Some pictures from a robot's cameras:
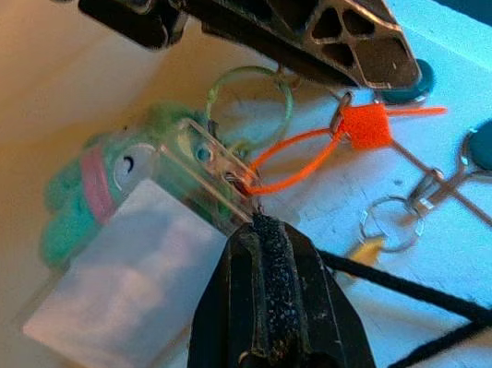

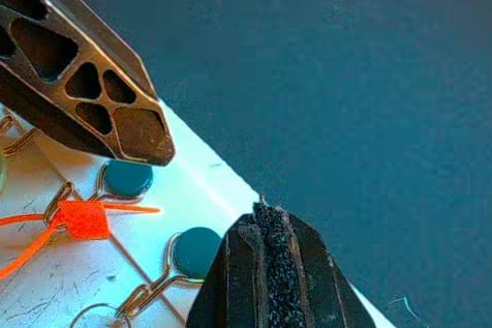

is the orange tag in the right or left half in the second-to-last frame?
Right.
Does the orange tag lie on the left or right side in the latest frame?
Left.
